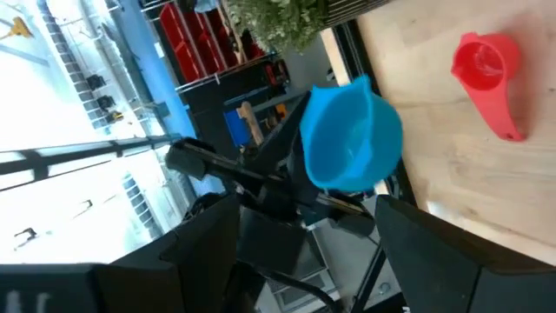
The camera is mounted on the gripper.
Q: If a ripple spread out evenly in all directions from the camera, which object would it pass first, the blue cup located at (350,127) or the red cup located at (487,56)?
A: the blue cup
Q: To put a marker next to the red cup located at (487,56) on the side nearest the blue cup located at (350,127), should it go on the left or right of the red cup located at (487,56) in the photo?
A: left
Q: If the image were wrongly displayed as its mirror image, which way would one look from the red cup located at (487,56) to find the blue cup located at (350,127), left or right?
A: right
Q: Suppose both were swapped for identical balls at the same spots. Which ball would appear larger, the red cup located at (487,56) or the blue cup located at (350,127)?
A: the blue cup
